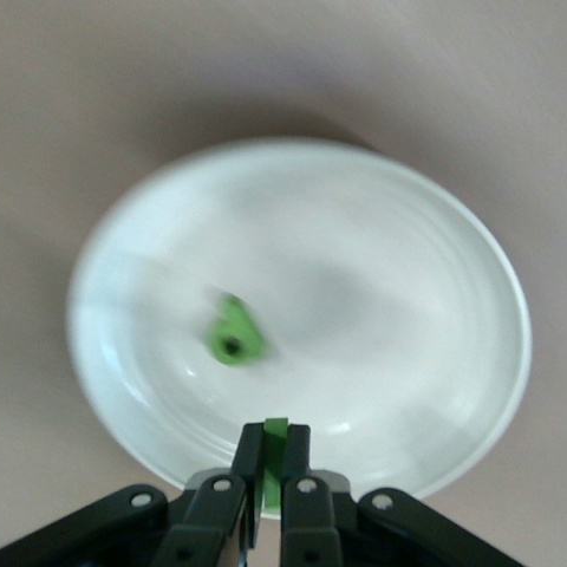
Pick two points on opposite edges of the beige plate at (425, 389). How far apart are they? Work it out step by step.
Actual span ≈ 19.0 cm
Edge pixels: (69, 306), (529, 327)
Span in the image = √((529 − 69)² + (327 − 306)²) = 460 px
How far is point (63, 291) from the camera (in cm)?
22.0
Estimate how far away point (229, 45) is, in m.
0.169
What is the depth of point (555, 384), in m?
0.229
